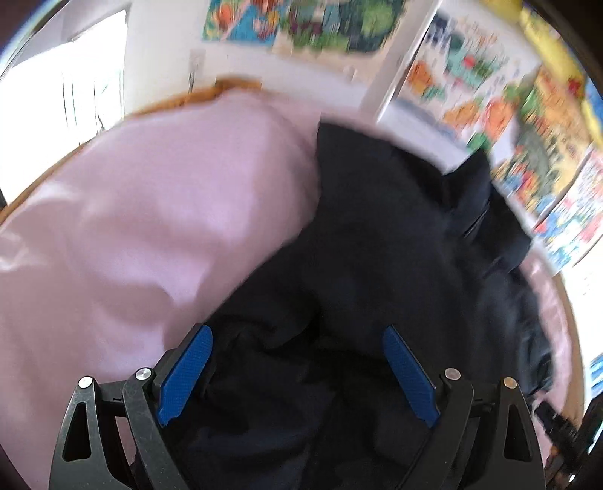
Along the camera's optical axis, how much farther is the point at (131, 267) than the point at (170, 366)? -> The point at (131, 267) is farther from the camera than the point at (170, 366) by 0.042 m.
the depth at the point at (332, 192)? -> The camera sees the point at (332, 192) at a depth of 0.188 m.
Determine whether the point at (436, 148) is located at a distance greater than 0.3 m from the camera. True or false? -> True.
Depth to the point at (150, 290), please. -> The depth at the point at (150, 290) is 0.116 m.
Is the camera closer to the point at (117, 149) than to the point at (188, 363)? True or false? -> False.
The point at (150, 290) from the point at (188, 363), distance? -> Measured in 3D, the distance from the point at (150, 290) to the point at (188, 363) is 0.057 m.
